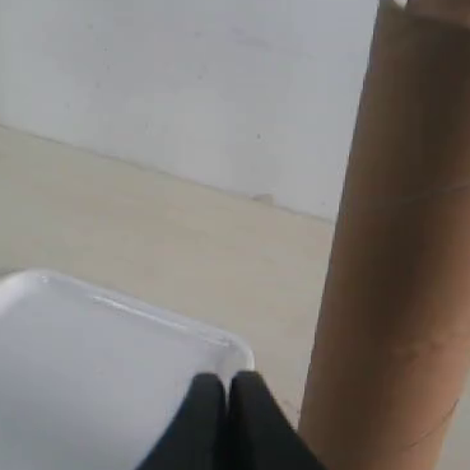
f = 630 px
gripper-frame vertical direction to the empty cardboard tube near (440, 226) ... up
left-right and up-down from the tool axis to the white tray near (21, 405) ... 12.0 cm to the left, 13.9 cm down
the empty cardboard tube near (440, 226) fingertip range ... 7.3 cm
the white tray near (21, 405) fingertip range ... 28.0 cm
